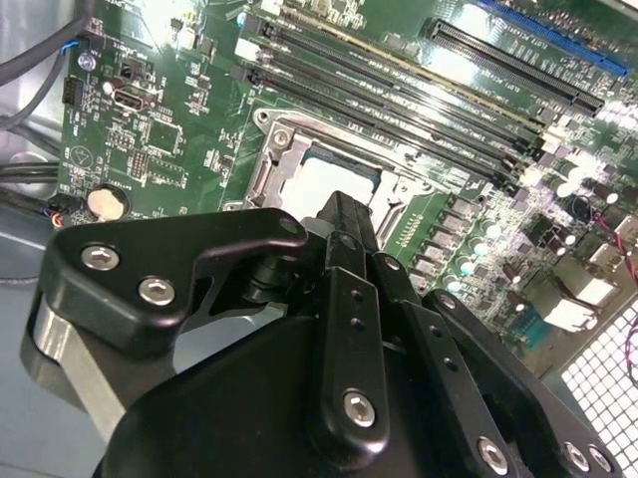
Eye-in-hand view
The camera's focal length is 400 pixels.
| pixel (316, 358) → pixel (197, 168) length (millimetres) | 170 |
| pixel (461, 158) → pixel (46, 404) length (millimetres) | 226 |
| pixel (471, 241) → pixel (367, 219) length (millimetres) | 111 |
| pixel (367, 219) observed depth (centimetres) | 15 |
